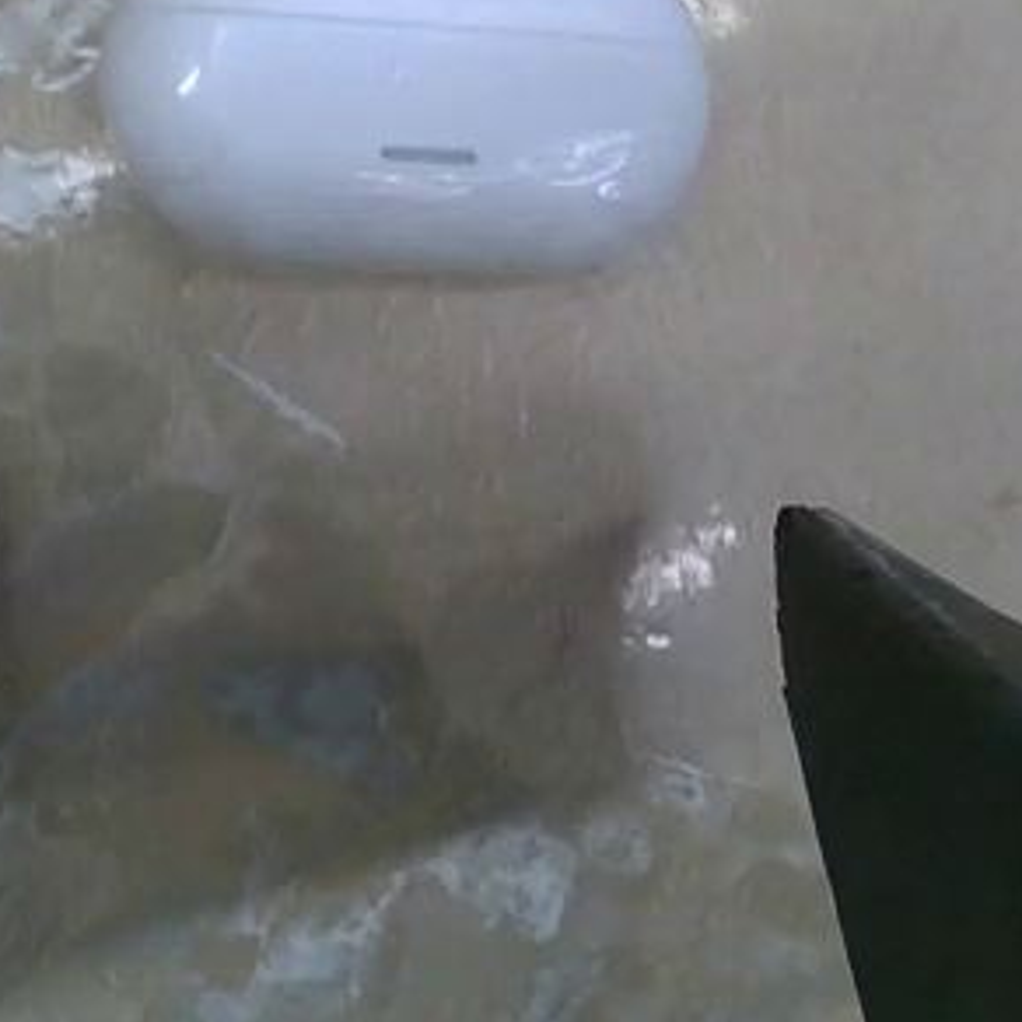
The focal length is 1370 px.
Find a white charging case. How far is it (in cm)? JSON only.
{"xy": [390, 89], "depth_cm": 14.0}
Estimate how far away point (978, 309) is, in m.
0.181
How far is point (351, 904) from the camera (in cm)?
16.7
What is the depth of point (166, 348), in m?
0.161
